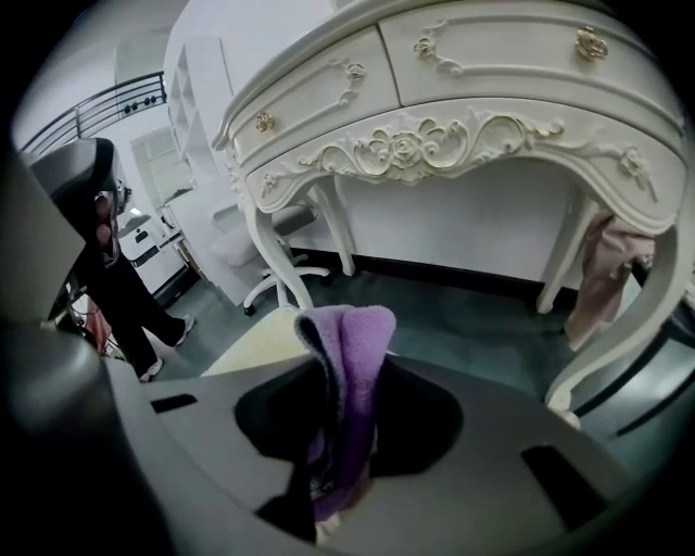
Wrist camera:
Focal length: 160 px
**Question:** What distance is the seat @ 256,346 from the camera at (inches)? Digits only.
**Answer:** 6

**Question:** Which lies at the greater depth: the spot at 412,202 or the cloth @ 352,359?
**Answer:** spot at 412,202

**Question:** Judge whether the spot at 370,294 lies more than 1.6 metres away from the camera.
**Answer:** no

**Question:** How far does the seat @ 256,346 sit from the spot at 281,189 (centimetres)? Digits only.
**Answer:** 27

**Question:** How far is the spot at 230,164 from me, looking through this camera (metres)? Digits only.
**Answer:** 0.33

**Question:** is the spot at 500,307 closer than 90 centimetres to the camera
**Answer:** yes

